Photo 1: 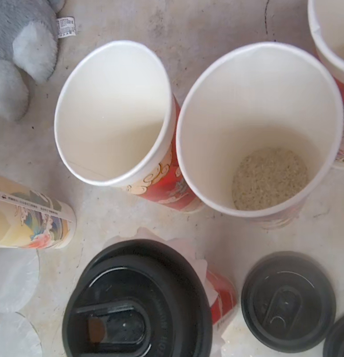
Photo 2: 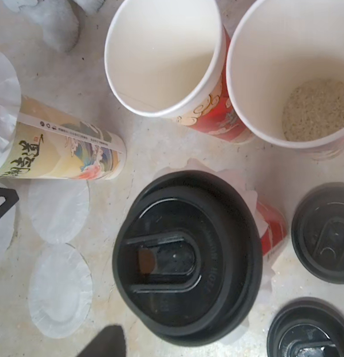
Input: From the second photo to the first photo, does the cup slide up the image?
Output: No
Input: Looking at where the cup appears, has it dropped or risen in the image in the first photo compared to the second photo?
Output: Dropped
